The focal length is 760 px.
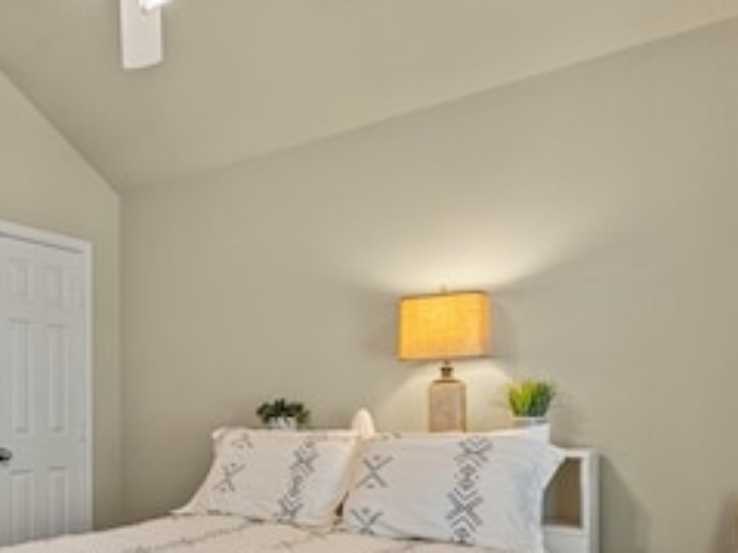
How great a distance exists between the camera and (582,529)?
284cm

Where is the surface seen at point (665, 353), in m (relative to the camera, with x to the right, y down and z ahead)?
(0.95, 0.30, 3.08)

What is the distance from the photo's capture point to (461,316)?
3164 millimetres

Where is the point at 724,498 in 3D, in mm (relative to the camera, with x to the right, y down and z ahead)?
(1115, 776, 2943)

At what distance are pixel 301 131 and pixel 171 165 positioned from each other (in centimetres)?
76

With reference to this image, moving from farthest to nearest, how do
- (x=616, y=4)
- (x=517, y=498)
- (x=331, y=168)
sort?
(x=331, y=168) > (x=616, y=4) > (x=517, y=498)

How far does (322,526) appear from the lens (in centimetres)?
277

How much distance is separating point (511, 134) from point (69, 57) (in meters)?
1.94

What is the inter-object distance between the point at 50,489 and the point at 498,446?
2254 millimetres

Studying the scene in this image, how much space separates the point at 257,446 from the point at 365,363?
2.24ft

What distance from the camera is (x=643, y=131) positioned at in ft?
10.6

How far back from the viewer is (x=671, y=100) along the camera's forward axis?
3209 mm

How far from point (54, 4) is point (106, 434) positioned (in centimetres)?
219

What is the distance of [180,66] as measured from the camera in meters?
3.51

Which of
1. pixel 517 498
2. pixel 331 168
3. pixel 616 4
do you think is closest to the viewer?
pixel 517 498

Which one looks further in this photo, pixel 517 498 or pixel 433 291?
pixel 433 291

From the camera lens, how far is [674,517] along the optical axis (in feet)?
9.78

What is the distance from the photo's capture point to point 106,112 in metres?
3.81

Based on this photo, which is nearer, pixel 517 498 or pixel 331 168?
pixel 517 498

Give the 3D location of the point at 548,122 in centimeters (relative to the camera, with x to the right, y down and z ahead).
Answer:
(59, -54, 338)

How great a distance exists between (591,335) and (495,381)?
1.22 ft

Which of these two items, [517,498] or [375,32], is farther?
[375,32]

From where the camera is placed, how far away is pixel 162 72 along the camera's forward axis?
3554mm
